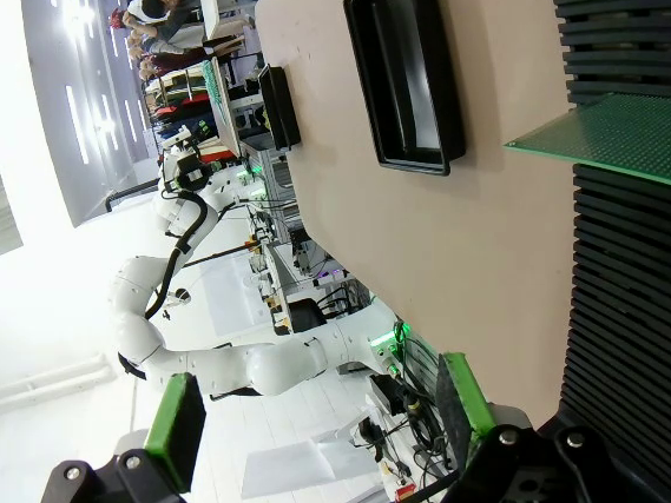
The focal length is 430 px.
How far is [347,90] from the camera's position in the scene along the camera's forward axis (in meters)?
0.547

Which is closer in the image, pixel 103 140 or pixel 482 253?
pixel 482 253

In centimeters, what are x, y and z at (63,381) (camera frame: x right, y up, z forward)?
(-302.2, -141.9, 391.4)

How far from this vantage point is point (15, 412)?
3570 mm

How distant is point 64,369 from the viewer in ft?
12.860

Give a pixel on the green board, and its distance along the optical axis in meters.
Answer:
(627,140), 0.121 meters

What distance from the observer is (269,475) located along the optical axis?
108.3 cm

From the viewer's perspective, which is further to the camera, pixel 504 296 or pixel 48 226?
pixel 48 226

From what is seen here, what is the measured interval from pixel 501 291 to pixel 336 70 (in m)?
0.383

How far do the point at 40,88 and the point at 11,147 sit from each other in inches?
25.13

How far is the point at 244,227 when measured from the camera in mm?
3571

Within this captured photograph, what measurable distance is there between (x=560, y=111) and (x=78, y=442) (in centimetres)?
443.6

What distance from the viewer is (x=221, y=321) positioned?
2.623 m

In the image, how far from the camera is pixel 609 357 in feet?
0.721

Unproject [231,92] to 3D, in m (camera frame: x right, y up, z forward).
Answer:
(-0.786, 1.208, 3.031)

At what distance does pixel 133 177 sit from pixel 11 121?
3.551 m

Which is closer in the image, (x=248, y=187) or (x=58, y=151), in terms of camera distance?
(x=248, y=187)

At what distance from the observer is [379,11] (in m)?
0.391
